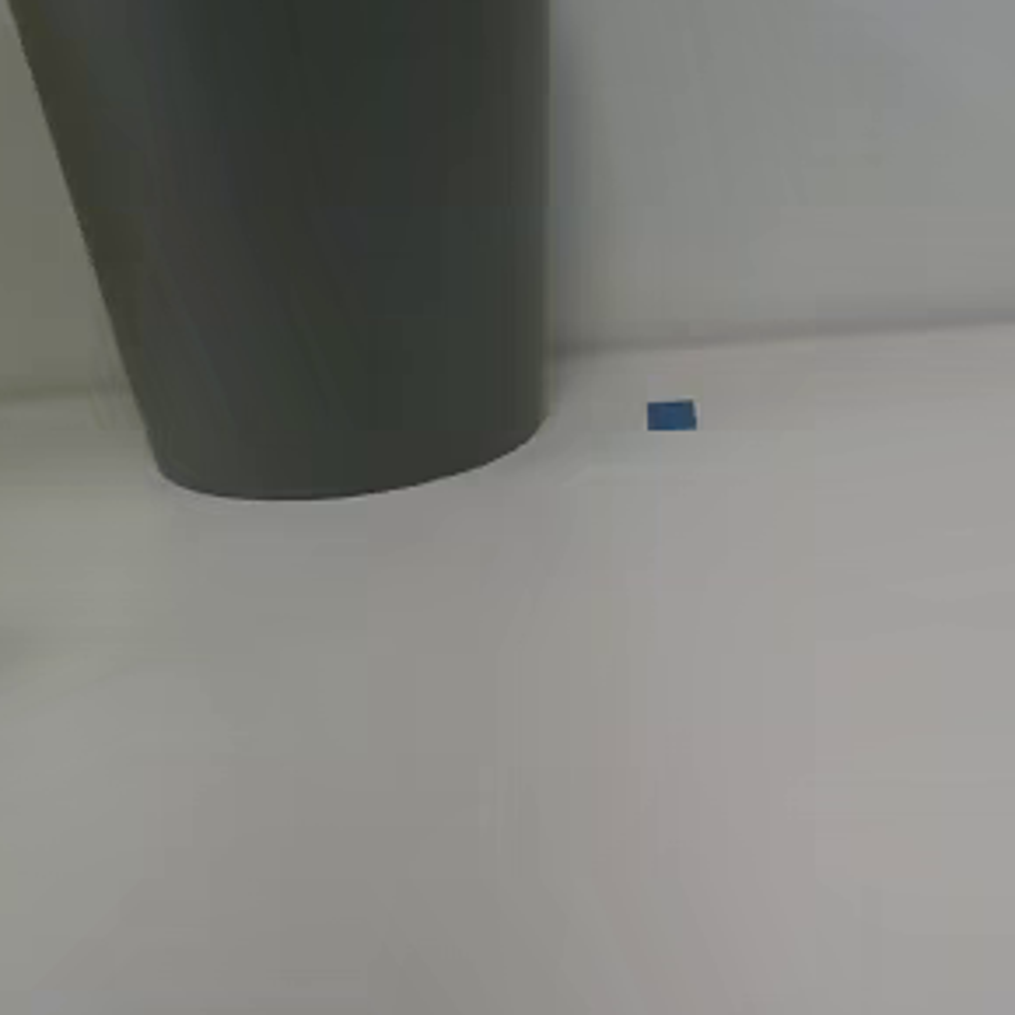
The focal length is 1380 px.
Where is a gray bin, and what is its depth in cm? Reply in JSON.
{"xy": [292, 75], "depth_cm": 41.7}
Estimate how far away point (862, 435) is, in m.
0.50
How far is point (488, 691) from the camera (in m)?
0.35
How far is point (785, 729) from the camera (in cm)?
32.2
